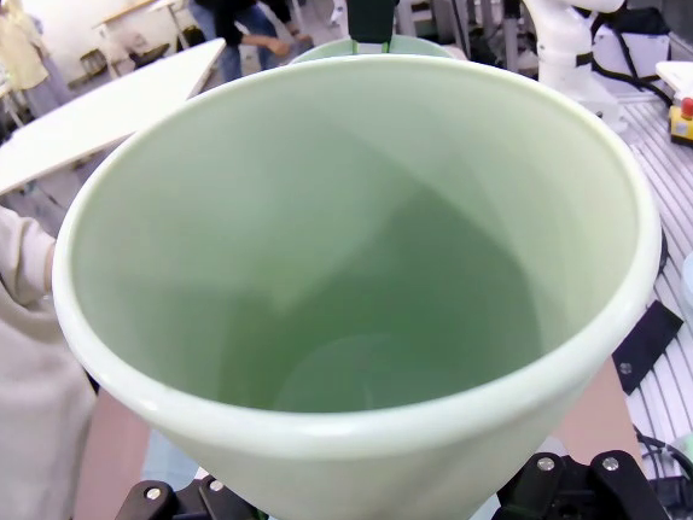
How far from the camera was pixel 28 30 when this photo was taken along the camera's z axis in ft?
7.305

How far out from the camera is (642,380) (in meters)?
0.474

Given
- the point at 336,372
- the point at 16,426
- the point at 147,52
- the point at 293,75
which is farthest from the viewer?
the point at 147,52

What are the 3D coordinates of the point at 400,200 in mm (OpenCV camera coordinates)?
(15, -17, 122)

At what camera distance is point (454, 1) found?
184.3cm

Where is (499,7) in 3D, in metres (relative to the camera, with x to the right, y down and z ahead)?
(0.928, -1.545, 2.264)

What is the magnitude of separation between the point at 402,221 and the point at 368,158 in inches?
0.82

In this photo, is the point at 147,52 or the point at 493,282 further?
the point at 147,52

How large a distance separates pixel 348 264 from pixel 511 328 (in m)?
0.052

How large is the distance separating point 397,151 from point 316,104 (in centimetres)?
2.5

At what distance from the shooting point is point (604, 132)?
0.231ft

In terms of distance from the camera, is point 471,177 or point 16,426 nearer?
point 471,177

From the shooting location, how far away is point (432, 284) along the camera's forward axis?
0.132 m

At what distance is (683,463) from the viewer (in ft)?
1.189

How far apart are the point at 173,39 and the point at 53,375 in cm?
391.4

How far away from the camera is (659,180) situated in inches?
27.54

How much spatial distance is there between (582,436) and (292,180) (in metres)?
0.364

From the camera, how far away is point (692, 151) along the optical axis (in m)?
0.730

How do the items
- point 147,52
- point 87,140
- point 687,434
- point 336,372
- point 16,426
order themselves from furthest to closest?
point 147,52
point 87,140
point 687,434
point 16,426
point 336,372

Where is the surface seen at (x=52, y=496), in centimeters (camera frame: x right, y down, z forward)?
(-34.5, 27.6, 37.6)

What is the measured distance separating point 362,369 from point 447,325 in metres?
0.032

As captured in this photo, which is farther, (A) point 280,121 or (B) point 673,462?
(B) point 673,462

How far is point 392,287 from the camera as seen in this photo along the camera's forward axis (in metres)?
0.138
